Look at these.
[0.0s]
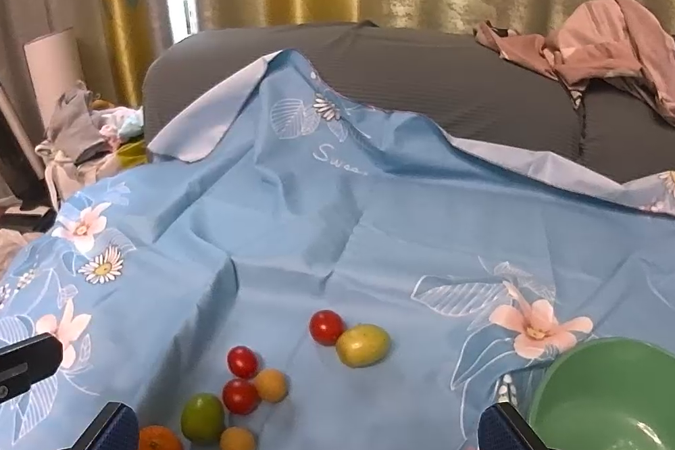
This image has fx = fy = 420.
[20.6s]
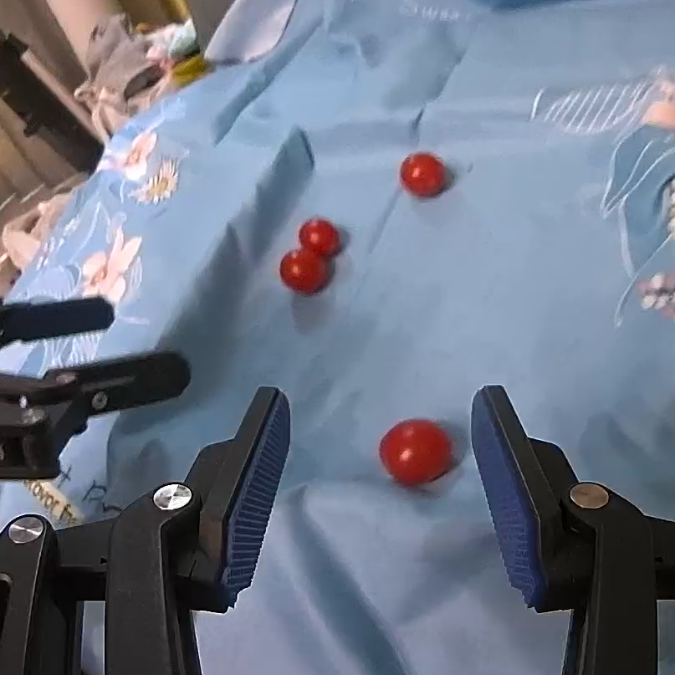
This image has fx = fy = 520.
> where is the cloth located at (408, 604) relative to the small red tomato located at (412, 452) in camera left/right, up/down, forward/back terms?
left 0.1 inches, down 2.0 inches, back 1.3 inches
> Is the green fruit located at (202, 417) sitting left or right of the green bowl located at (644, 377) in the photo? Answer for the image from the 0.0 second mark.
left
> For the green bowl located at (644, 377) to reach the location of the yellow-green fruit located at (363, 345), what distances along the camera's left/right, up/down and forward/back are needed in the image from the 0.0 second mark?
left 9.0 inches, up 1.0 inches, forward 3.4 inches
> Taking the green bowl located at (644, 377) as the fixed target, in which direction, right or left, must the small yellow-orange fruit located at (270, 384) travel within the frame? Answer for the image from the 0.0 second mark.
right
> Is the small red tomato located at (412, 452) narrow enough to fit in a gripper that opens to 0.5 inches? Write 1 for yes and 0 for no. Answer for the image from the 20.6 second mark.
0
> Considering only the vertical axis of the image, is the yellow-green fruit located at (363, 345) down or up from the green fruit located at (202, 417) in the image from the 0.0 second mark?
up
